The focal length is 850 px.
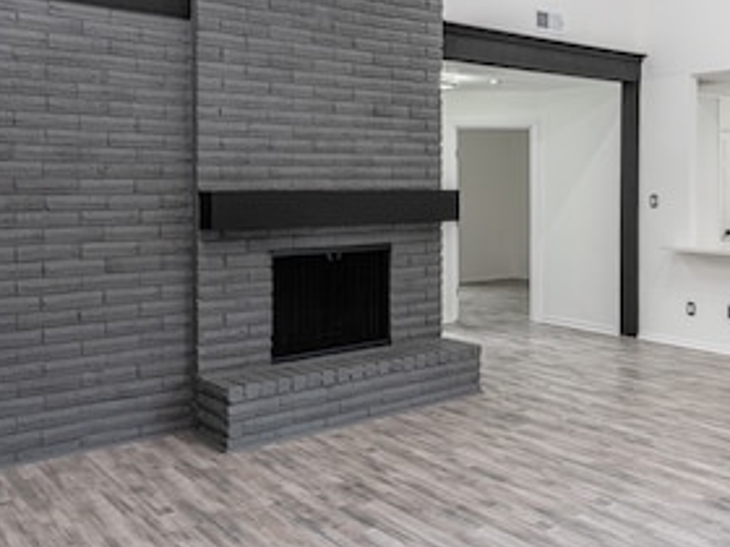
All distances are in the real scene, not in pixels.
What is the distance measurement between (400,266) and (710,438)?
222 centimetres

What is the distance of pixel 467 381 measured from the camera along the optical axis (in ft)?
18.3

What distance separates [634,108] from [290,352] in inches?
156

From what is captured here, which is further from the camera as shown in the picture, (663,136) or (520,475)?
(663,136)

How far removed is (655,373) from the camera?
19.8 feet

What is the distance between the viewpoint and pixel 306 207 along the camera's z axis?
5.02 meters

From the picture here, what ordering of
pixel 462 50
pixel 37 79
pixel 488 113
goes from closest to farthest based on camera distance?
1. pixel 37 79
2. pixel 462 50
3. pixel 488 113

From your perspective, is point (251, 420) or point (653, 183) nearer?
point (251, 420)

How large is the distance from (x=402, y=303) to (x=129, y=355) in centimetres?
177

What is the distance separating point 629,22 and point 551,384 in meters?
3.33

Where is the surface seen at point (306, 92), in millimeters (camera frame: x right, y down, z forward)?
(-334, -1097, 5120)

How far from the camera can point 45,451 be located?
458 cm

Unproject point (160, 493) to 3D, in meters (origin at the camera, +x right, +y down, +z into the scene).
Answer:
(-0.90, 0.98, 4.02)

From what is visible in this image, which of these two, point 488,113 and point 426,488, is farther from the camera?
point 488,113

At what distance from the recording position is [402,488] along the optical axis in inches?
156

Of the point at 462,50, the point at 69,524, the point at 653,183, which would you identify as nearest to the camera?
the point at 69,524

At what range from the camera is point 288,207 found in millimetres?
4950

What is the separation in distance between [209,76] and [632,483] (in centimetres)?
307

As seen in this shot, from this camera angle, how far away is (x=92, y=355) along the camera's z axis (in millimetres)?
4670

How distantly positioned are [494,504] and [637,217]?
4.35 meters

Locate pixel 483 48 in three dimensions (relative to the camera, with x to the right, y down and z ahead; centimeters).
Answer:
(89, -167, 610)

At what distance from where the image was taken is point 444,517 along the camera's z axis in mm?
3602

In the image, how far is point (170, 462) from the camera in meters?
4.47
